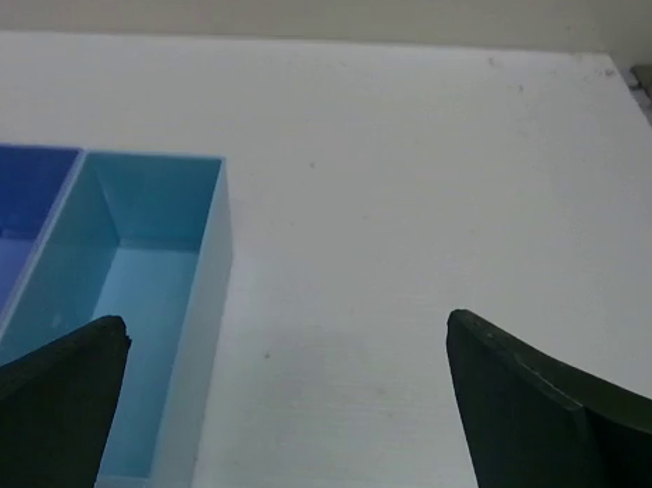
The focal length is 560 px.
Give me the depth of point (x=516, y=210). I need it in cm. 36.4 cm
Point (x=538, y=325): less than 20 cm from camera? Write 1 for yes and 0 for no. 0
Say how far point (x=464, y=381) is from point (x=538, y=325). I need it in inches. 7.6 in
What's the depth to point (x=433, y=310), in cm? 30.9 cm
